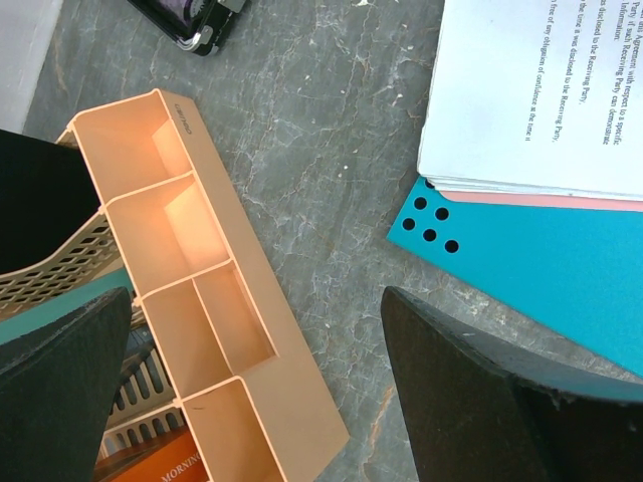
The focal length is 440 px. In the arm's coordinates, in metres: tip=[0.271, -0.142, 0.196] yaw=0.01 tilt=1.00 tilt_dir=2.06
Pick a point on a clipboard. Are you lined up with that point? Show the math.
Clipboard: pixel (578, 265)
Where the gripper would land if lowered vertically: (413, 259)
Error right in the picture ≈ 0.092 m
Error up in the picture ≈ 0.001 m
Picture right, in the arm's axes = (cos(yaw), sin(yaw)) = (cos(0.01), sin(0.01)) = (1.000, 0.010)
Picture up, in the arm's axes = (-sin(yaw), cos(yaw)) = (-0.010, 1.000)
Move = error right × picture right + error up × picture up = 0.092 × (1.000, 0.010) + 0.001 × (-0.010, 1.000) = (0.092, 0.002) m
Goal = tip + move = (0.271, -0.142) + (0.092, 0.002) = (0.363, -0.140) m
Distance to move = √(0.092² + 0.002²) = 0.092 m
Lined up (within 0.02 m)? 0.092 ≥ 0.02, so no
